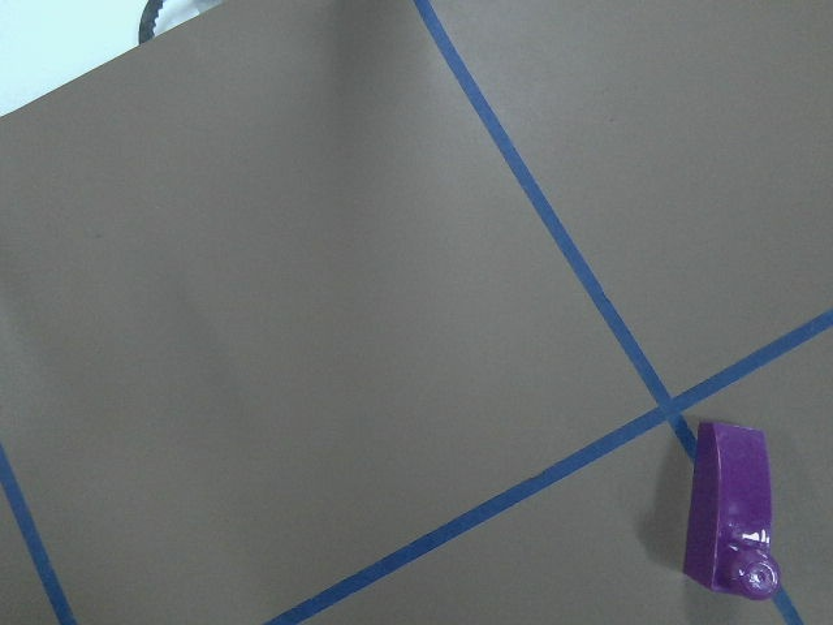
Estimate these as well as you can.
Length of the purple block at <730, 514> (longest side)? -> I make the purple block at <730, 514> about 93mm.
